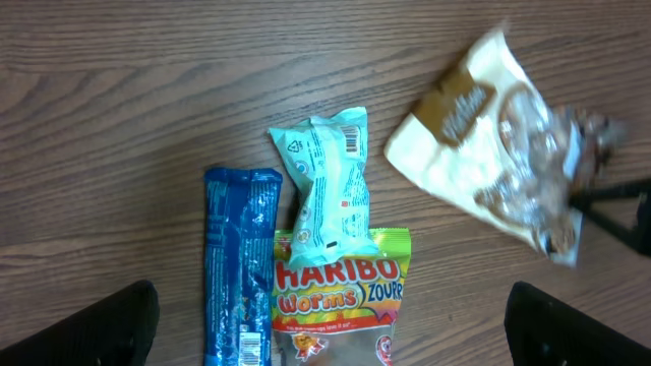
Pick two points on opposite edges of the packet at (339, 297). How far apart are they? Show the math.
True span ≈ 10.8 cm
Endpoints: (273, 297), (402, 297)
Span in pixels = 402 - 273 = 129 px
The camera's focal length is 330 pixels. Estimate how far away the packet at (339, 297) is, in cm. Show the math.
Distance from the camera = focal length × true span / span in pixels = 330 × 10.8 / 129 = 27.6 cm
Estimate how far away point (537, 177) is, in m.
0.322
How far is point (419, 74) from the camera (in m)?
0.307
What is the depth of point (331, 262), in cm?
28.1
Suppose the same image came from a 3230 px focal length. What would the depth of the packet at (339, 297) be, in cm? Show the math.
Distance from the camera = focal length × true span / span in pixels = 3230 × 10.8 / 129 = 270.4 cm
